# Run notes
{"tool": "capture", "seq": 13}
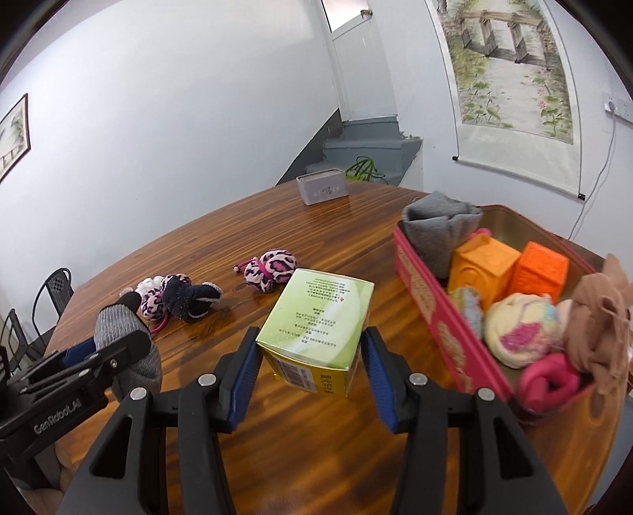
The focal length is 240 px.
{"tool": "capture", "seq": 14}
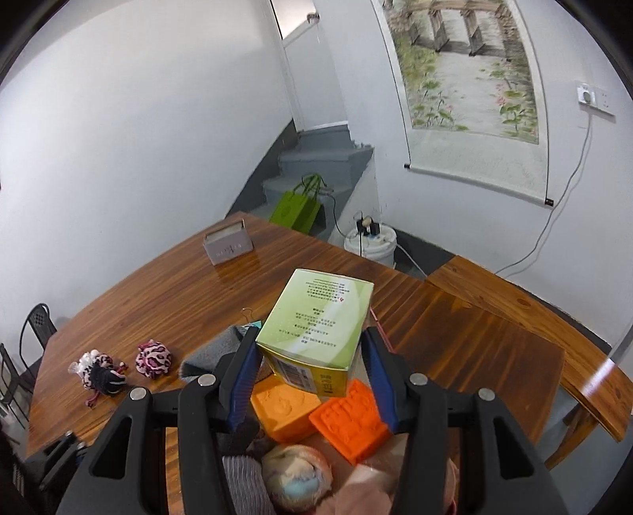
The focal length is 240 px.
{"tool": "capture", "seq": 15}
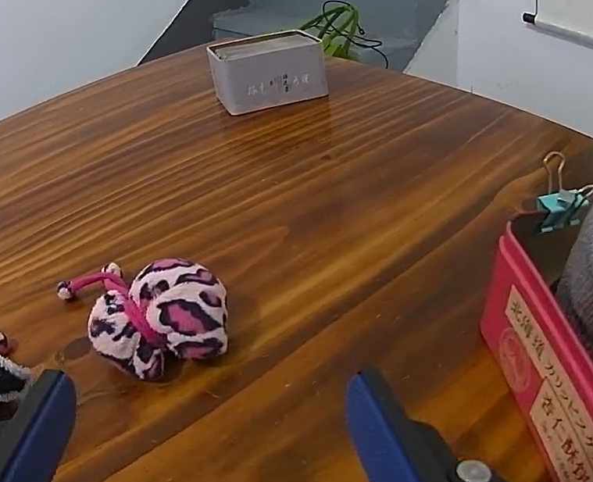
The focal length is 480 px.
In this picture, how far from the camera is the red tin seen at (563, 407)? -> roughly 145 millimetres
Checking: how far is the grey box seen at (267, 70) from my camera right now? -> roughly 447 millimetres
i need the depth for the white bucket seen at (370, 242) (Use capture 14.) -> roughly 1270 millimetres
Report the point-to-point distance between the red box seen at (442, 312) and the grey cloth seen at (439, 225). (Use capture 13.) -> roughly 66 millimetres
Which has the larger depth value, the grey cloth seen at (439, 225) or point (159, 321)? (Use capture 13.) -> point (159, 321)
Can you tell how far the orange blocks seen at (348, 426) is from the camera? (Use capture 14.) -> roughly 154 millimetres
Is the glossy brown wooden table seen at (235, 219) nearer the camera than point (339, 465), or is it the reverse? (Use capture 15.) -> point (339, 465)
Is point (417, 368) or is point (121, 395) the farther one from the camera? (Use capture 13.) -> point (417, 368)
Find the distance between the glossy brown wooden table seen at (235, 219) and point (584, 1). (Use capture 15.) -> roughly 1183 millimetres
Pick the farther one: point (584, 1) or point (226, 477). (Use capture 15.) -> point (584, 1)
